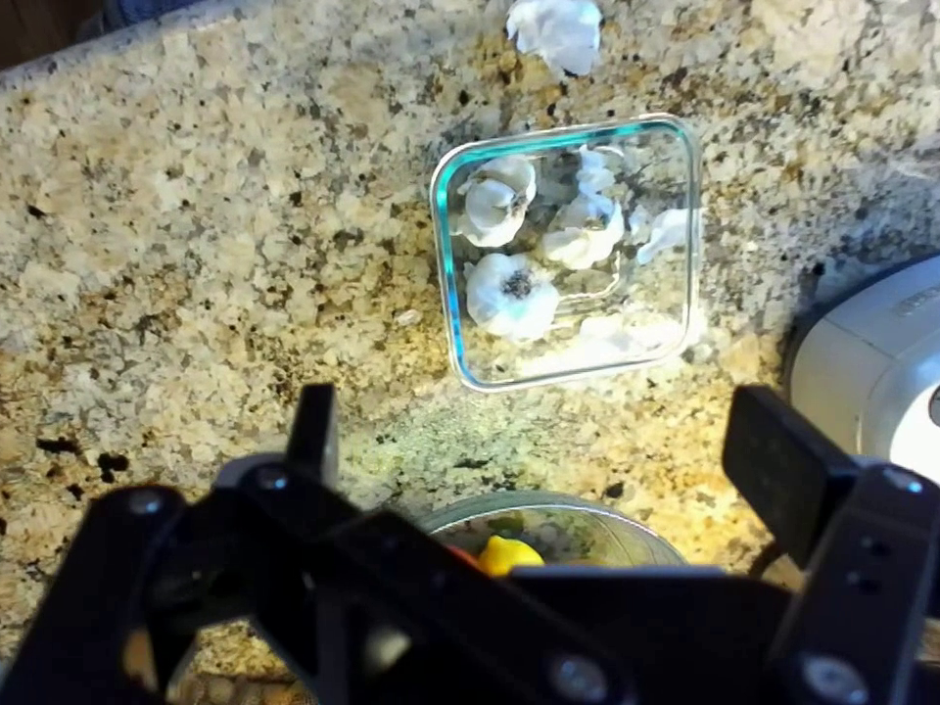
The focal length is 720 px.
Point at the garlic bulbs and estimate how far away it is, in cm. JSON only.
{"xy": [500, 305], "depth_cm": 47.5}
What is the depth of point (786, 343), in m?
0.560
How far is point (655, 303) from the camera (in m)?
0.534
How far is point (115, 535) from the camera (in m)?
0.100
